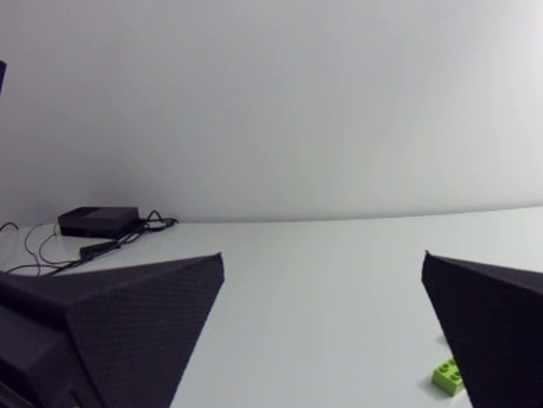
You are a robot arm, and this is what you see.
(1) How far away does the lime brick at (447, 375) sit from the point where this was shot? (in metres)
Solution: 0.234 metres
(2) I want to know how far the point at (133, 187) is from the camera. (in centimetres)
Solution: 86.6 centimetres
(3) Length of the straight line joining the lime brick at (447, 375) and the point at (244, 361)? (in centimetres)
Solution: 21.3 centimetres
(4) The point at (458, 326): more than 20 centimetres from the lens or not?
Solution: no
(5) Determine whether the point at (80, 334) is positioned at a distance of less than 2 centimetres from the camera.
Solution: no
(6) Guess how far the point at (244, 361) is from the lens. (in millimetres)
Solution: 327 millimetres
